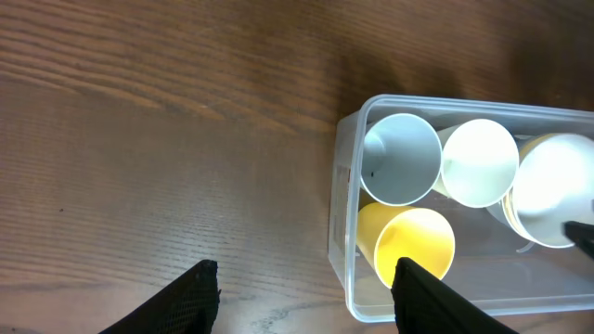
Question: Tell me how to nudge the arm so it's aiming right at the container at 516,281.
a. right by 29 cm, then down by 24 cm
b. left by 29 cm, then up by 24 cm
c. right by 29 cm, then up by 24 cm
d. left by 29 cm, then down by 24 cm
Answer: a

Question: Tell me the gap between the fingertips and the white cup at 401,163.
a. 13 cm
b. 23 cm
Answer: b

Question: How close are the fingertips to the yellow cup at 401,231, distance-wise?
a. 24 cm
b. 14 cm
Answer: a

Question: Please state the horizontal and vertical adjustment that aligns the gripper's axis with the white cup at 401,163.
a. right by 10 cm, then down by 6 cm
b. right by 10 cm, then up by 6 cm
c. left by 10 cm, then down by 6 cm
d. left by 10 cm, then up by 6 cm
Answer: a

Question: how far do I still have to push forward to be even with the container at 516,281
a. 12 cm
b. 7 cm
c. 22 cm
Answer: c

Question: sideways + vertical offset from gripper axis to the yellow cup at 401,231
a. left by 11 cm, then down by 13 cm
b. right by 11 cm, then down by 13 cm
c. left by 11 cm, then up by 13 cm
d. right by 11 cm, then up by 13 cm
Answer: b

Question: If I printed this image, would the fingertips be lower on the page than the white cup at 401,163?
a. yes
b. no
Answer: a

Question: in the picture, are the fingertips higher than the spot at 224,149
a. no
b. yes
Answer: a

